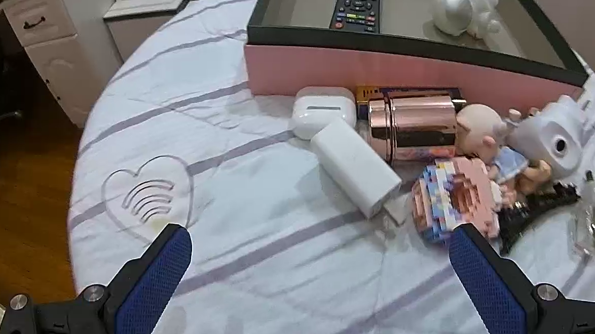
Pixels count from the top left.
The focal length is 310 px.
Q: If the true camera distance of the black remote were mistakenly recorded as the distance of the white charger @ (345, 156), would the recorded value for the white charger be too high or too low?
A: Too high
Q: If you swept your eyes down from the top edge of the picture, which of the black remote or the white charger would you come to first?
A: The black remote
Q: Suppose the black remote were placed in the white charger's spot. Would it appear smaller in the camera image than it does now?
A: No
